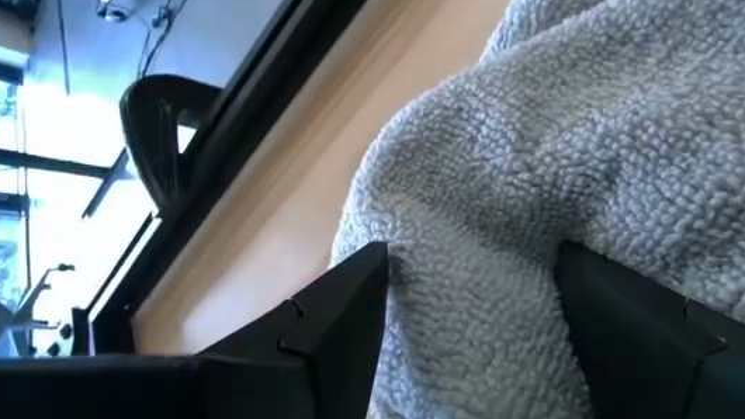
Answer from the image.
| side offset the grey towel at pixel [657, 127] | right by 3 cm |
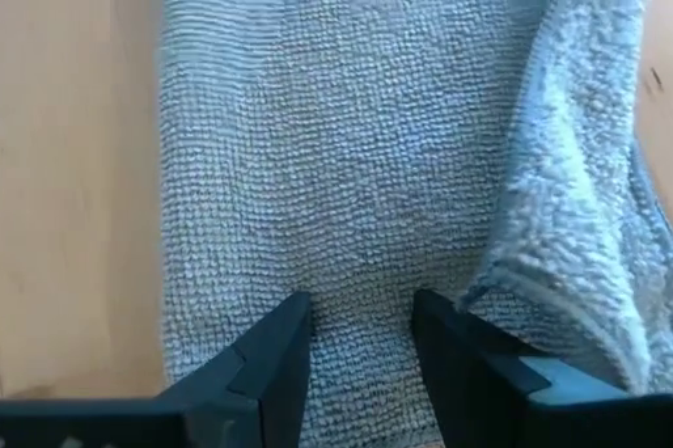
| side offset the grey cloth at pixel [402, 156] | right by 1 cm |
